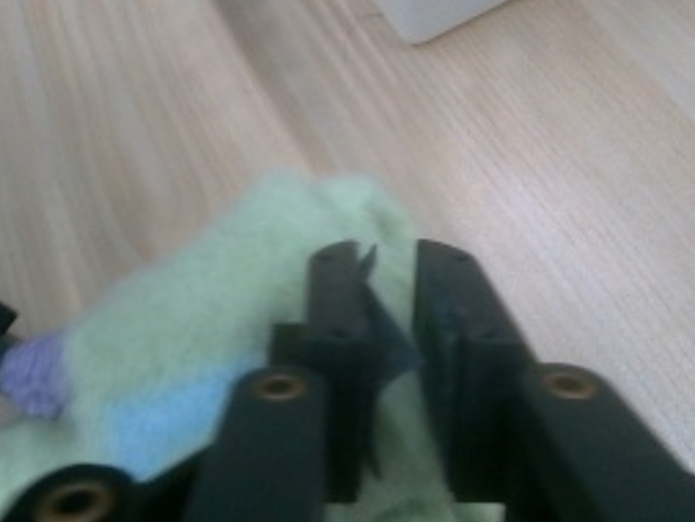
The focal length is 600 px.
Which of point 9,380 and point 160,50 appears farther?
point 160,50

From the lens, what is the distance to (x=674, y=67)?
0.501ft

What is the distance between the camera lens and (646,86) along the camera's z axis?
0.15 metres

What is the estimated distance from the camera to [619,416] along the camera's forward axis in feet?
0.21

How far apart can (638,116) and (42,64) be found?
0.18 metres

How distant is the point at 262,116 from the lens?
17.0 centimetres

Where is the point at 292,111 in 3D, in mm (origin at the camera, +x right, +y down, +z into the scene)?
(-16, -43, 169)

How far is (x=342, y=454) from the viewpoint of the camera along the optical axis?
0.07 meters

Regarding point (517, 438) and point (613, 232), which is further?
point (613, 232)

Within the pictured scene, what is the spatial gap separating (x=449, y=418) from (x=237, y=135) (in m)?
0.12

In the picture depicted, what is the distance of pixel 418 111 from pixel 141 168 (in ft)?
0.27

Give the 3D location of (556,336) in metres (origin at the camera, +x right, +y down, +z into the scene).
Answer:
(0.047, 0.017, 0.136)

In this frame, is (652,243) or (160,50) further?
(160,50)

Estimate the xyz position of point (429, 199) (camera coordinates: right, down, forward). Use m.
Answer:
(0.021, -0.016, 0.152)

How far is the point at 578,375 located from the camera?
0.07 m

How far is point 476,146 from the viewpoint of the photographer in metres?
0.15

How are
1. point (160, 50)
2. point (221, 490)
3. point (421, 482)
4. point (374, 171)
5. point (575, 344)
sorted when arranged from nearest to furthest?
point (221, 490), point (421, 482), point (575, 344), point (374, 171), point (160, 50)

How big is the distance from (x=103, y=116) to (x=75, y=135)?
10 mm

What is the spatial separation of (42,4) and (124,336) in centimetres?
17.0

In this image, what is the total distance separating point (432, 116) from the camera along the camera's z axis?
0.16 m

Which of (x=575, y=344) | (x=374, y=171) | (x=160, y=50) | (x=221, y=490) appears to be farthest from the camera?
(x=160, y=50)

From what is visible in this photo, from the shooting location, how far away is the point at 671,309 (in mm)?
133

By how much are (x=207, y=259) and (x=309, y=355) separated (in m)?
0.03
